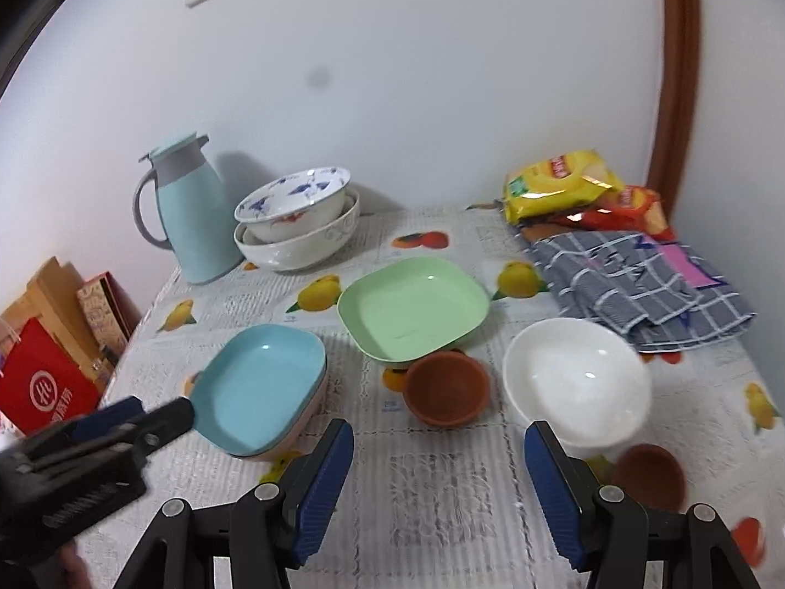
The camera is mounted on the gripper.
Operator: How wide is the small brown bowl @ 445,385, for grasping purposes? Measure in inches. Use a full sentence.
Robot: To fit around the small brown bowl @ 445,385, the fingers should spread 3 in.
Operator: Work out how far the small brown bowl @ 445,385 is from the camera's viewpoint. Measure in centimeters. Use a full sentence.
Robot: The estimated depth of the small brown bowl @ 445,385 from the camera is 29 cm.
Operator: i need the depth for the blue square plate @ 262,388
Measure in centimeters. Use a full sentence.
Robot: In camera coordinates, the blue square plate @ 262,388 has a depth of 30 cm.
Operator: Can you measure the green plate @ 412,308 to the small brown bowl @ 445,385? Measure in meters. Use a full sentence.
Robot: From the green plate @ 412,308 to the small brown bowl @ 445,385 it is 0.12 m.
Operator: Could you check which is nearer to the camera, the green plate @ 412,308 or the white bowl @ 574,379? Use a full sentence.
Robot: Of the green plate @ 412,308 and the white bowl @ 574,379, nearest the camera position is the white bowl.
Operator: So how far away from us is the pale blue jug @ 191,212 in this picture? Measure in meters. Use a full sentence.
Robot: The depth of the pale blue jug @ 191,212 is 0.38 m.
